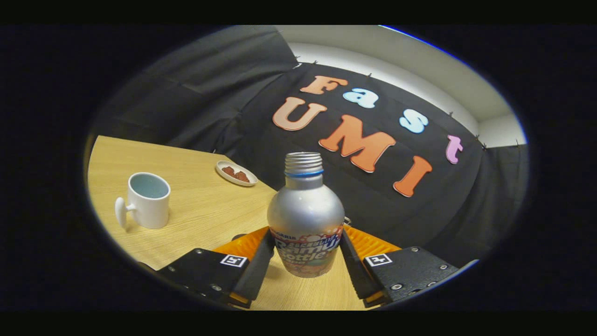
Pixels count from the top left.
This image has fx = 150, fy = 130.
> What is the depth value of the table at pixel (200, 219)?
Around 274 mm.
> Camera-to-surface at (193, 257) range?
Roughly 65 mm.
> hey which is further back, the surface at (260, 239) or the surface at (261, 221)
It would be the surface at (261, 221).
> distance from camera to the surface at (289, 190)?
Roughly 113 mm.
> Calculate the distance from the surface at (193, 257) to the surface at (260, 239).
About 61 mm.
